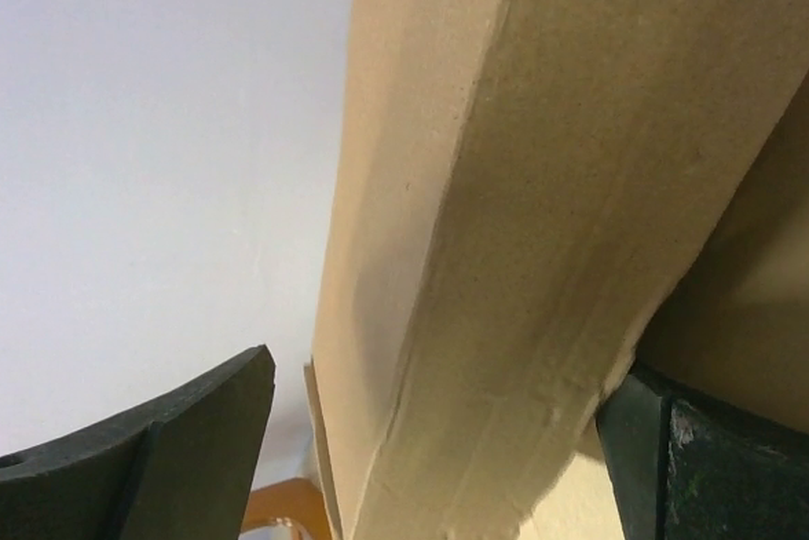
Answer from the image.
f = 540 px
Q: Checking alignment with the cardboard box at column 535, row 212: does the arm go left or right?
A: right
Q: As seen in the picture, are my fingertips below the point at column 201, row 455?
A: no
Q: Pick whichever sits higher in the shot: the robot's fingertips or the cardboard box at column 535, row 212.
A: the cardboard box at column 535, row 212
